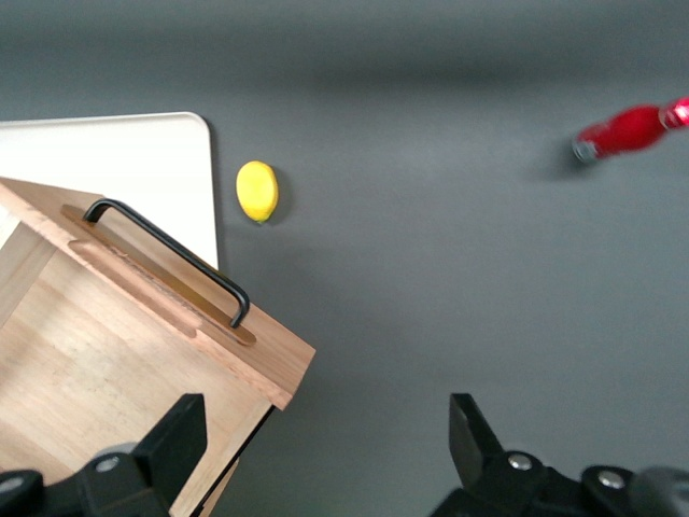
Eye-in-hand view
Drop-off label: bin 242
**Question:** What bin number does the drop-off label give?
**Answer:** The label gives bin 242.

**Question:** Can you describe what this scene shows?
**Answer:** A light wooden drawer with a black handle is on the left, next to a white flat panel or tray, on a plain grey surface. A yellow lemon-like object sits near the middle top, and a red bottle is at the upper right. Black gripper parts show along the bottom edge.

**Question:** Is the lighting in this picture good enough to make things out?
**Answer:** Yes, the lighting is soft and the main objects are easy to make out.

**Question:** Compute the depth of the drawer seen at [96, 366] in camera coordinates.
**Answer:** Roughly 14.2 in from the viewpoint.

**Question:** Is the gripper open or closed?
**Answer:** It is open.

